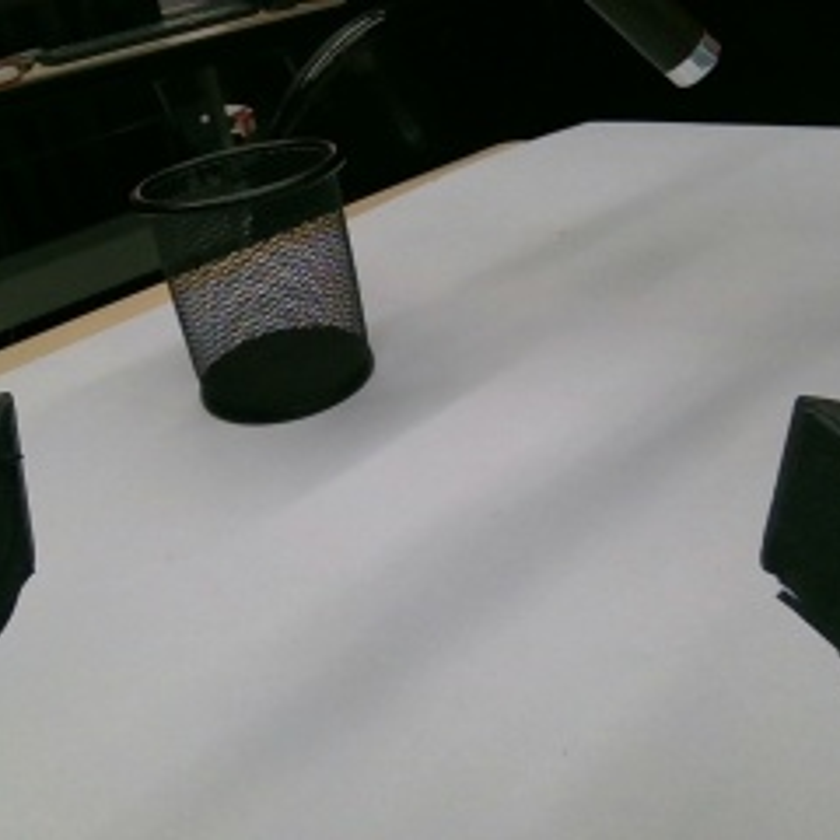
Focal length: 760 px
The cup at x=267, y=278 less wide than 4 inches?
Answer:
yes
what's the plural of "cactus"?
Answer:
it's "cacti", though "cactuses" is fine too.
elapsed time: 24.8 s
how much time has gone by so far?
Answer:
24.8 seconds
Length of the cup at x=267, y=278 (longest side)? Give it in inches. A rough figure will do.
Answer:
5 inches
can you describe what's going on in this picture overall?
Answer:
a round black mesh holder stands on a white tabletop, with soft shadows falling across the surface. the background is very dark, and a dark cylindrical object with a silvery end pokes in at the top right. dark gripper fingers show at the left and right edges.
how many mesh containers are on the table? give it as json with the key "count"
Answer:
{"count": 1}
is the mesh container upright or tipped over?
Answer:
it's standing upright.
